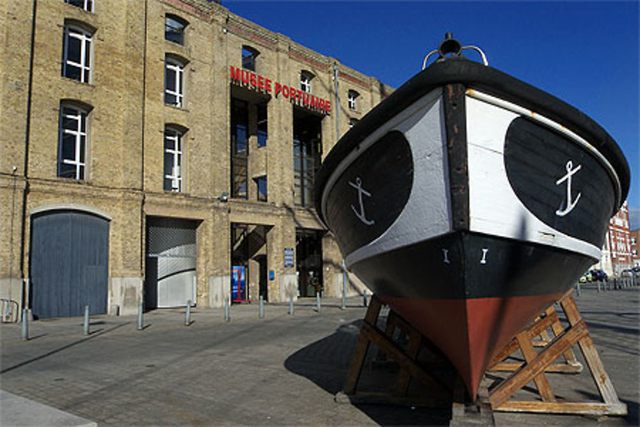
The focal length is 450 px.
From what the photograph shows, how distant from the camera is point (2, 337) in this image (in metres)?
11.5

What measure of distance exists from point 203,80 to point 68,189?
8.35 metres

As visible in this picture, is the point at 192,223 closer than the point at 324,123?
Yes

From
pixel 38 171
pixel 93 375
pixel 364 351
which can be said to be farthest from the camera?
pixel 38 171

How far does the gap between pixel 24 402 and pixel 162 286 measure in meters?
16.3

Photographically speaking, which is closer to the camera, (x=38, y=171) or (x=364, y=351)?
(x=364, y=351)

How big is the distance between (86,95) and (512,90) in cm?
1787

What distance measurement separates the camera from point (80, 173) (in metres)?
17.8

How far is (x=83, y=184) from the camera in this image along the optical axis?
1705 cm

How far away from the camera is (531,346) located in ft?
16.7

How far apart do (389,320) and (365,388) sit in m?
1.15

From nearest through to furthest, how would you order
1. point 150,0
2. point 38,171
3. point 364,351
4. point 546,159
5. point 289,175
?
point 546,159 → point 364,351 → point 38,171 → point 150,0 → point 289,175

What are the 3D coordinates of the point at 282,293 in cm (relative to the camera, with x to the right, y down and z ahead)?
(-197, 421, 2389)

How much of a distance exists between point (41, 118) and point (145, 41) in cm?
586

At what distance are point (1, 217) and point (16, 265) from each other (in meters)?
1.65

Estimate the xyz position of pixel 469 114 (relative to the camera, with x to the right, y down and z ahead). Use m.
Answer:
(1.17, -0.77, 3.54)

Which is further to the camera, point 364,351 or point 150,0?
point 150,0

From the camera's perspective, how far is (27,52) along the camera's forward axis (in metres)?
16.1

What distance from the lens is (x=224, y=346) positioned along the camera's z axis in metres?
9.78

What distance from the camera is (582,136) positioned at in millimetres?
4047

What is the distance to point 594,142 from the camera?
4.18m

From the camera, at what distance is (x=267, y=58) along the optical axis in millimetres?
24938

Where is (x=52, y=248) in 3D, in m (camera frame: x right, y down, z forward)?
(-9.66, 1.27, 16.42)
